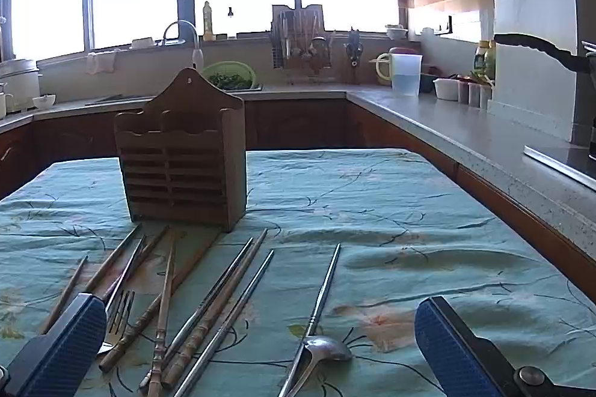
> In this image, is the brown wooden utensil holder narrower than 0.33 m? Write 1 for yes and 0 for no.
1
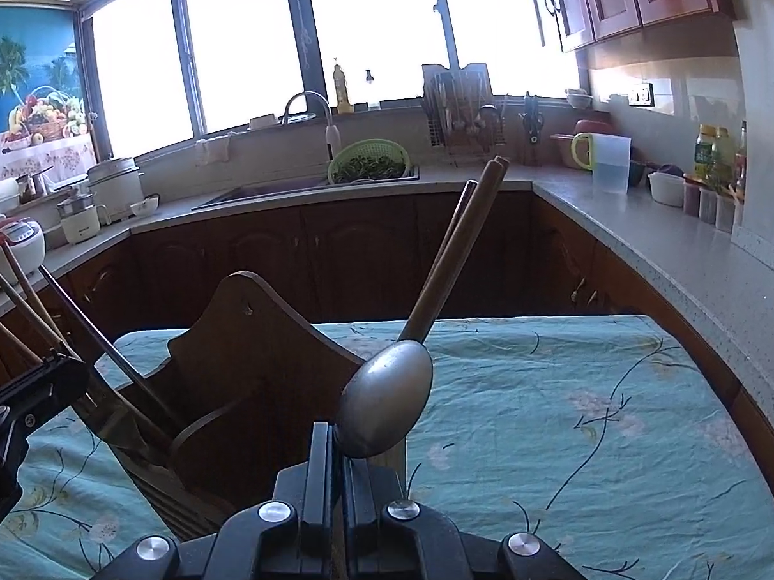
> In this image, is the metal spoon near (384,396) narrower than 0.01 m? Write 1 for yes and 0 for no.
0
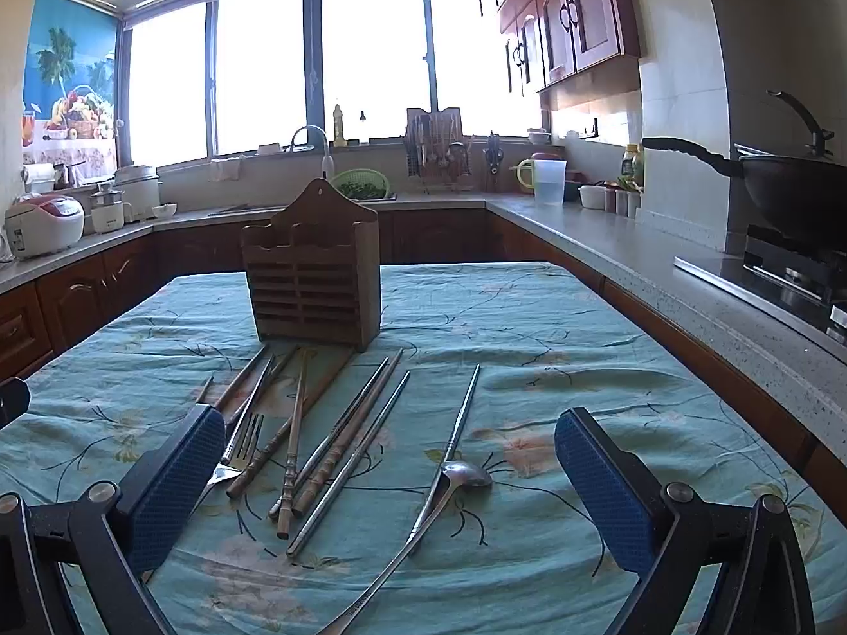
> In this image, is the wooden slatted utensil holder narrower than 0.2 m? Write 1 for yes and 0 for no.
1
